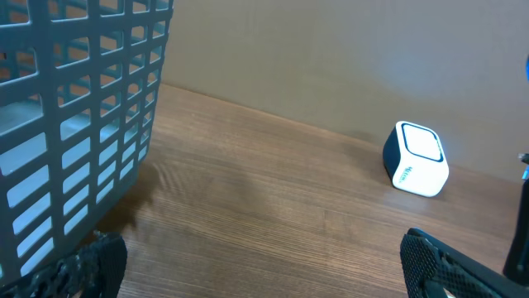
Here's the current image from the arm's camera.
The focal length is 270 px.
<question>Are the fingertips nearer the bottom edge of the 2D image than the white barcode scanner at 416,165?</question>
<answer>yes</answer>
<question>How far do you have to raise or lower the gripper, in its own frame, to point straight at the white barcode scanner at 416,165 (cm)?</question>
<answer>down: 15.2</answer>
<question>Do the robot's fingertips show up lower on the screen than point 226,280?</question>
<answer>no</answer>
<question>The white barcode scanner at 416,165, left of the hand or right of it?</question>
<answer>right</answer>
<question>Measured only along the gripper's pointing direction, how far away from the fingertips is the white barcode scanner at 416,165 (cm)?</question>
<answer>32.7</answer>
